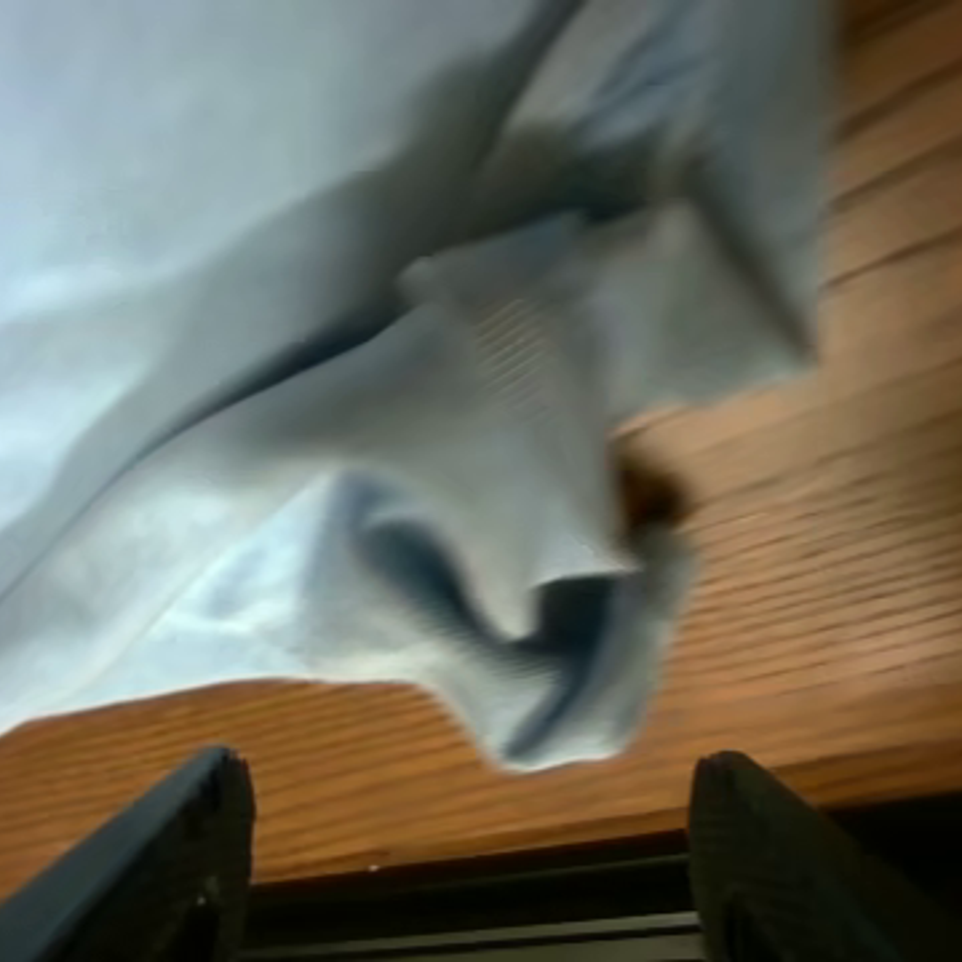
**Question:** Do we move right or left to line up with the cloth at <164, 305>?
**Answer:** Left

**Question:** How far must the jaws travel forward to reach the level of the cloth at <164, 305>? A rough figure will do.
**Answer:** 5 cm

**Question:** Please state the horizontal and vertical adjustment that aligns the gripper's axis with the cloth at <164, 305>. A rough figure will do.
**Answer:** Left: 4 cm, up: 4 cm

